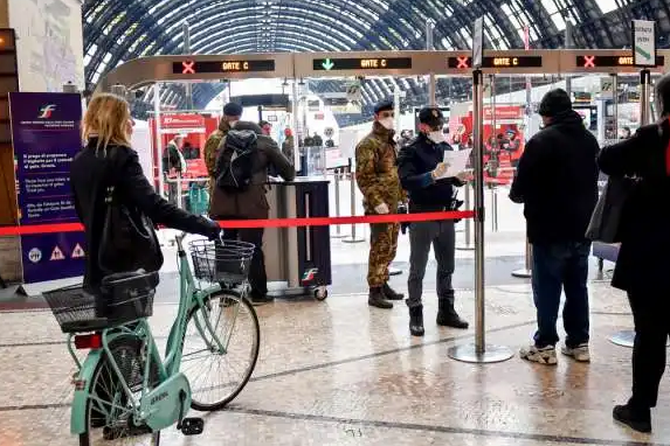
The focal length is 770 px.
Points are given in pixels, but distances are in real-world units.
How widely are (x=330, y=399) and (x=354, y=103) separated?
836cm

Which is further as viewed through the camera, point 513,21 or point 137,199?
point 513,21

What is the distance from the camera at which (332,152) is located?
10288 mm

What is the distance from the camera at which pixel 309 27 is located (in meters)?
59.8

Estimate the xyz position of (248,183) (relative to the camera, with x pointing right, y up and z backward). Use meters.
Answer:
(-0.75, 0.34, -6.68)

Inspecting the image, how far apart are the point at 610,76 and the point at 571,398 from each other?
29.4ft

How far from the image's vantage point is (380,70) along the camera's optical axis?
10.7 m

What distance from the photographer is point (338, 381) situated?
4411 millimetres

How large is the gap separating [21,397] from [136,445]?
1.62 meters

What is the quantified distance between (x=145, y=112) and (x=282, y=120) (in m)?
2.58

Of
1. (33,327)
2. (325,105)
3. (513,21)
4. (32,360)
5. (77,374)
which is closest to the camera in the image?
(77,374)

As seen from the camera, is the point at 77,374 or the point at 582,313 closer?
the point at 77,374

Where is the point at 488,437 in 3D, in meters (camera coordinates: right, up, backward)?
(0.70, -0.98, -3.48)

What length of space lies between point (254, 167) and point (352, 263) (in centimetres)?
264

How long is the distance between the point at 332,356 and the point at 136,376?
2009 millimetres

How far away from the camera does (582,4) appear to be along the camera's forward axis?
96.5ft

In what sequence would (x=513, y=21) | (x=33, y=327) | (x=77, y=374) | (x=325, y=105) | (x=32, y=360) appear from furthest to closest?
1. (x=513, y=21)
2. (x=325, y=105)
3. (x=33, y=327)
4. (x=32, y=360)
5. (x=77, y=374)

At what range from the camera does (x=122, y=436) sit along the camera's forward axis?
294 cm

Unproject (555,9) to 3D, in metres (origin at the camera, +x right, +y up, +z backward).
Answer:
(9.15, 8.84, -31.59)

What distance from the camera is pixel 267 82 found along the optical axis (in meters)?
11.0

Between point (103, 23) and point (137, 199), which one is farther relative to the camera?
point (103, 23)

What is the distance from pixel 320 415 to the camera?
151 inches

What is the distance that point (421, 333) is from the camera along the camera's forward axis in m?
5.40
